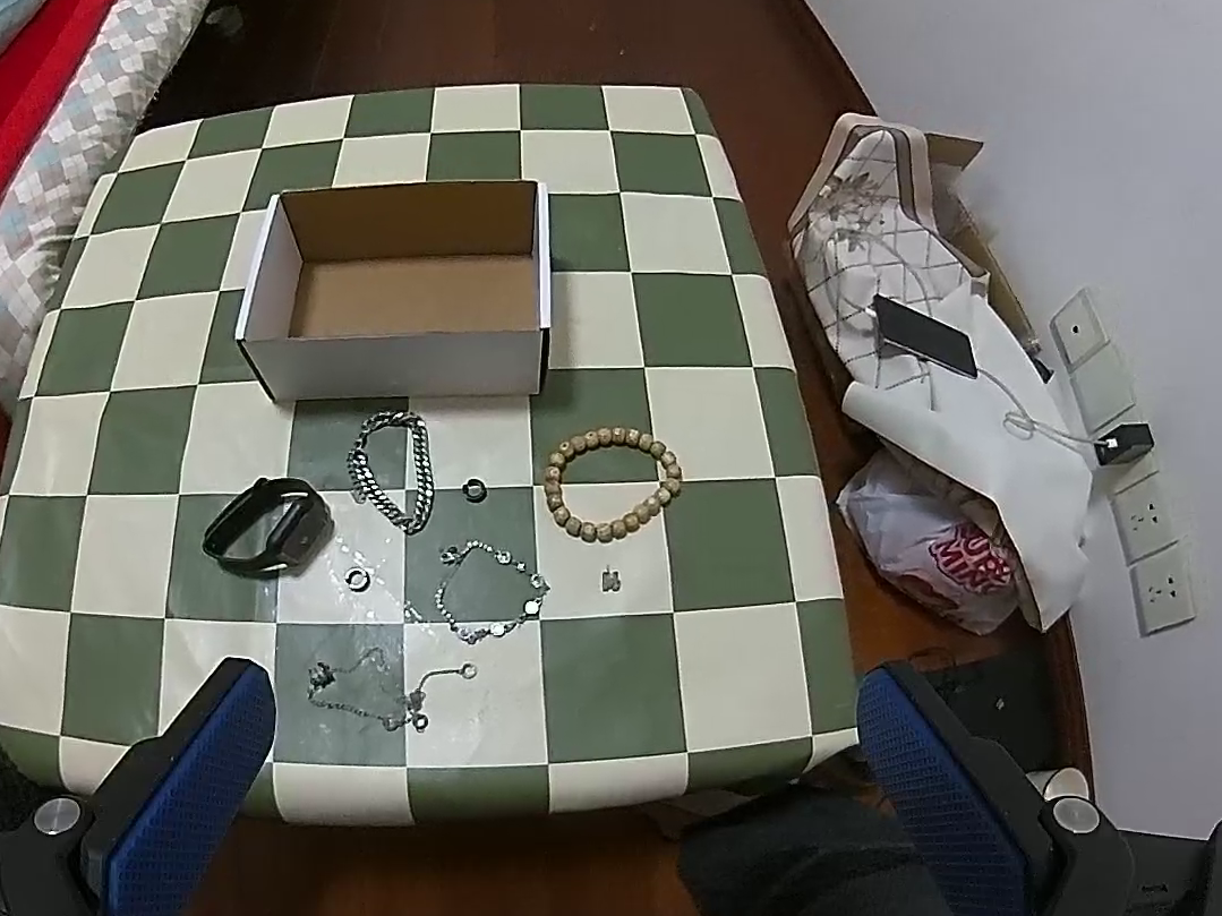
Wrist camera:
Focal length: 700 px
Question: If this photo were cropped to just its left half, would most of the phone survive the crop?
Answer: no

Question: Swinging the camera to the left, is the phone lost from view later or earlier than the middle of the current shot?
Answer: earlier

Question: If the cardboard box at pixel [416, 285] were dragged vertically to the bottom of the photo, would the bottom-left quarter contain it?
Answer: yes

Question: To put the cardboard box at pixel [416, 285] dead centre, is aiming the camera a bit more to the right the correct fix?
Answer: no

